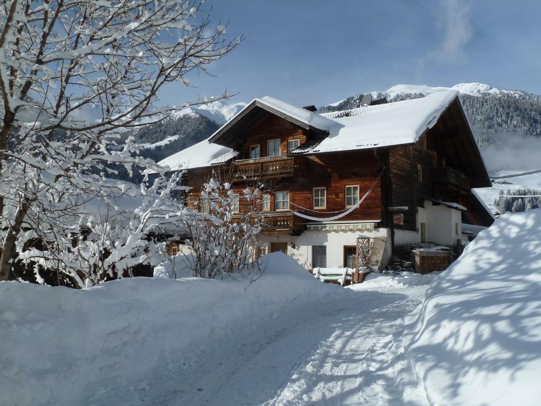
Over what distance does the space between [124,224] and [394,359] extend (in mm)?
8966

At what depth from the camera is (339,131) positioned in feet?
75.3

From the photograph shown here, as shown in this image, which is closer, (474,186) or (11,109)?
(11,109)

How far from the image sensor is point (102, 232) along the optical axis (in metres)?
9.50

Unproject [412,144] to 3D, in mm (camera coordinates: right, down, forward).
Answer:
(6320, -2602, 19188)

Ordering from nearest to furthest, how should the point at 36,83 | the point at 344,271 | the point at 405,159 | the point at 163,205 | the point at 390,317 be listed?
the point at 36,83 < the point at 163,205 < the point at 390,317 < the point at 344,271 < the point at 405,159

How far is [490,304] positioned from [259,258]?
318 inches

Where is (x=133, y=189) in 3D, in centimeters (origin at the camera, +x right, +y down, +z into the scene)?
(-176, -18, 553)

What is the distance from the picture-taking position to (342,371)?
18.9 ft

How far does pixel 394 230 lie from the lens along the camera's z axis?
2219cm

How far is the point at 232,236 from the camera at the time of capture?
10.6m

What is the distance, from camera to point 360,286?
17484mm

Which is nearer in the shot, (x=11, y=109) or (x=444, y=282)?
(x=11, y=109)

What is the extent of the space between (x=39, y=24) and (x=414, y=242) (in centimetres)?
2197

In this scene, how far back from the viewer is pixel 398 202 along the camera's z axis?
22.8m

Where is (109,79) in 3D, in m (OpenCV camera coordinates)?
(-2.04, -1.57, 5.46)

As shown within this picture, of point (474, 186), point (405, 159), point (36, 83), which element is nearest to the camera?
point (36, 83)

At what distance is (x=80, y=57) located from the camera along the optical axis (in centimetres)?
470

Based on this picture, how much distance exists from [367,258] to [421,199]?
6684 mm

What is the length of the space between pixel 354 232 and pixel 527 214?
1479 centimetres

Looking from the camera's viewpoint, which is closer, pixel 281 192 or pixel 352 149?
pixel 352 149

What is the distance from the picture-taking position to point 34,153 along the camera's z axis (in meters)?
8.00

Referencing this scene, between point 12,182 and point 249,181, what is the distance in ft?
58.4
